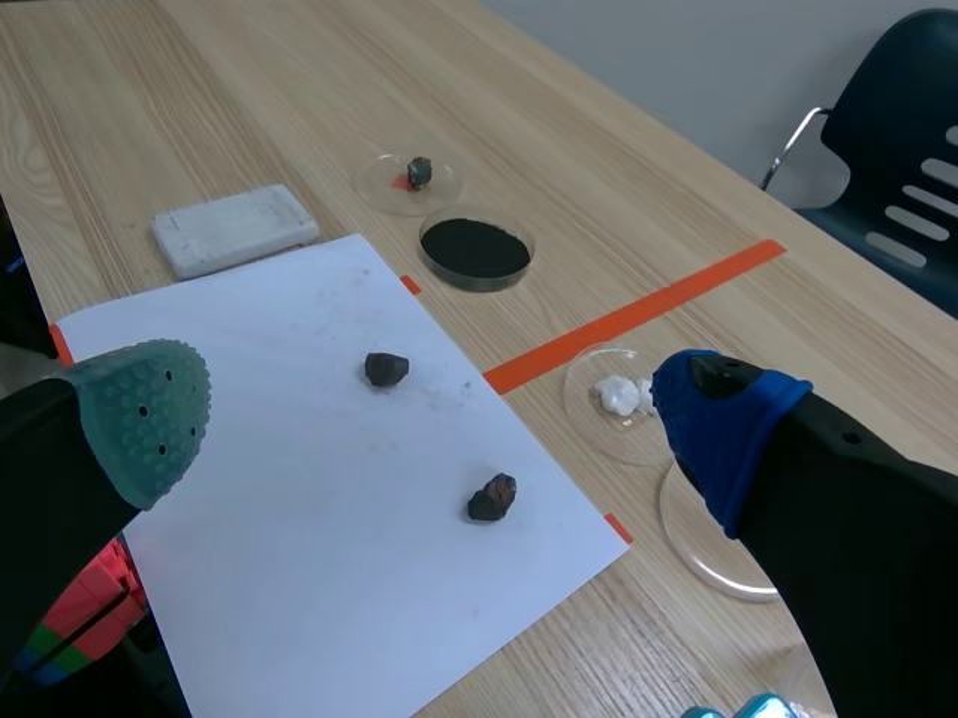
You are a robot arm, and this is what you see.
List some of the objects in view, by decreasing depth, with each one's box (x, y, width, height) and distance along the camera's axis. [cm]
- dark blue chair: [760, 9, 198, 308], 95.5 cm
- clear petri dish: [353, 154, 110, 63], 49.5 cm
- dark rock: [407, 157, 26, 34], 48.1 cm
- clear petri dish: [419, 205, 117, 87], 45.0 cm
- white rectangular block: [151, 184, 168, 96], 40.1 cm
- white cotton ball: [638, 378, 19, 38], 37.0 cm
- white cotton ball: [593, 375, 48, 42], 36.7 cm
- clear petri dish: [564, 344, 110, 121], 36.0 cm
- dark rock: [365, 353, 44, 34], 34.7 cm
- clear petri dish: [659, 464, 121, 139], 32.5 cm
- dark rock: [467, 473, 49, 48], 30.2 cm
- white paper sheet: [60, 236, 566, 482], 30.1 cm
- teal plastic object: [57, 340, 154, 170], 9.5 cm

